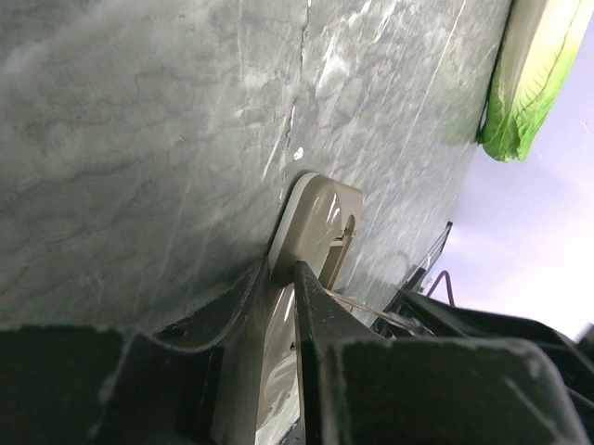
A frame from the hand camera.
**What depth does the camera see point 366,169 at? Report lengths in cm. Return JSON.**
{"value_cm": 21.8}

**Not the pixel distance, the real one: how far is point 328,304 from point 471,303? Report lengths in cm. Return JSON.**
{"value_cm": 79.0}

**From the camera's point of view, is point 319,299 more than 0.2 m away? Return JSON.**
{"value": false}

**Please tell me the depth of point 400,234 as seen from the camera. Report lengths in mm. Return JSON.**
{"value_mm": 375}

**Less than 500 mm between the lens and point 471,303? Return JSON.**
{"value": false}

